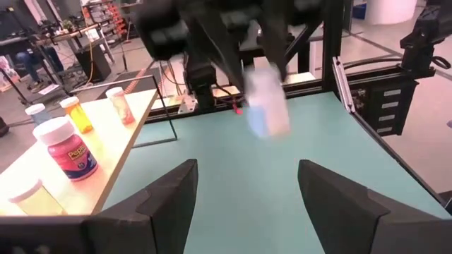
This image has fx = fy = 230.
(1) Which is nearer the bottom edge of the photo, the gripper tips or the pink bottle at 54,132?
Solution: The gripper tips are closer to the bottom edge than the pink bottle at 54,132.
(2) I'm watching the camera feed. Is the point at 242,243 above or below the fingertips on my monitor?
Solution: The point at 242,243 appears below the fingertips in the photo.
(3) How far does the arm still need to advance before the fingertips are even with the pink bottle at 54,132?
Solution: 147 mm forward.
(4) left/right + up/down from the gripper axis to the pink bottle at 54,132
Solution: Move 211 mm to the left and 38 mm down.
